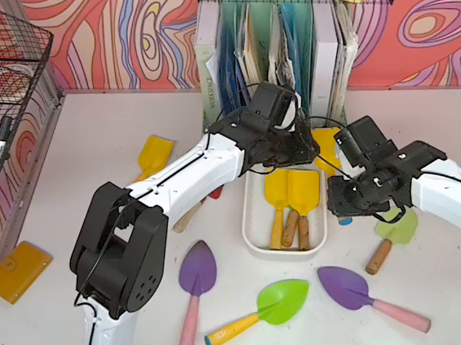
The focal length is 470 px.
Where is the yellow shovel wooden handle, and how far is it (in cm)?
(304, 229), 95.8 cm
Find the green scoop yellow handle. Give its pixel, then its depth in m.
(279, 301), 0.880 m
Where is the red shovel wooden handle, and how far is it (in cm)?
(181, 224), 94.4 cm
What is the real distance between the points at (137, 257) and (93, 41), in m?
0.786
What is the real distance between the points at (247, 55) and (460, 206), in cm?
53.5
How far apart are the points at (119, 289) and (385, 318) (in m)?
0.538
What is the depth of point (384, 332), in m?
0.849
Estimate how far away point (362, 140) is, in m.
0.689
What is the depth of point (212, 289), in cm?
90.1
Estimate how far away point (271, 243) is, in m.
0.934
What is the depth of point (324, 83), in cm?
102.6
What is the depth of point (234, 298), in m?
0.886
